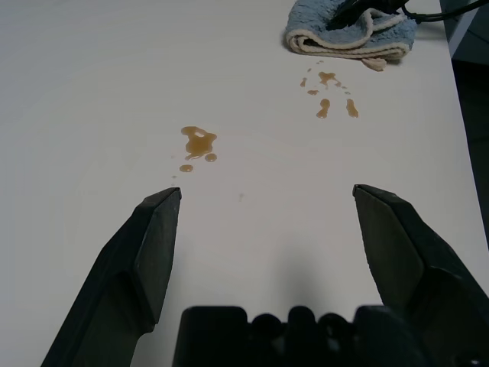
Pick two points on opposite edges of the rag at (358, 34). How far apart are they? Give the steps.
True size ~ 15.7 cm
Endpoints: (289, 20), (412, 45)
Size in pixels = sqrt((412 - 289)**2 + (45 - 20)**2) = 126 px
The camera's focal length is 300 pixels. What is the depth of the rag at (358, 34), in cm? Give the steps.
Distance from the camera = focal length * true size / size in pixels = 300 * 15.7 / 126 = 37.4 cm
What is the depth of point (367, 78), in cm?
34.8
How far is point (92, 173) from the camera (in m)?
0.228
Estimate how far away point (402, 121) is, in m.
0.295
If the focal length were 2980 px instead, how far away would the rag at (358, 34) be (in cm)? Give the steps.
Distance from the camera = focal length * true size / size in pixels = 2980 * 15.7 / 126 = 371.3 cm
